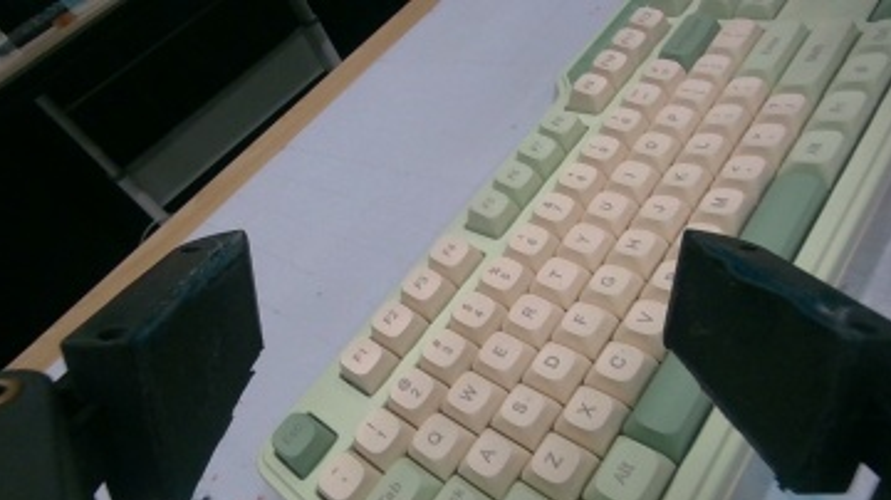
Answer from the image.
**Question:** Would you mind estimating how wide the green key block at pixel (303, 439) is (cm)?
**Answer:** 1.9cm

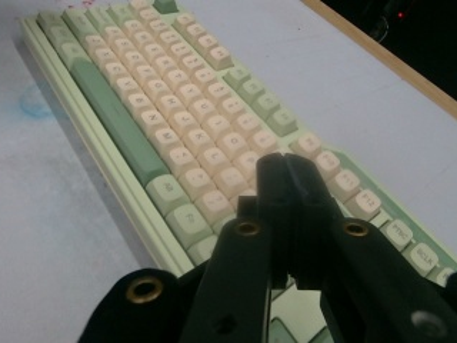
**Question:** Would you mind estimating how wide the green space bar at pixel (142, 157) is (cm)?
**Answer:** 1.7cm

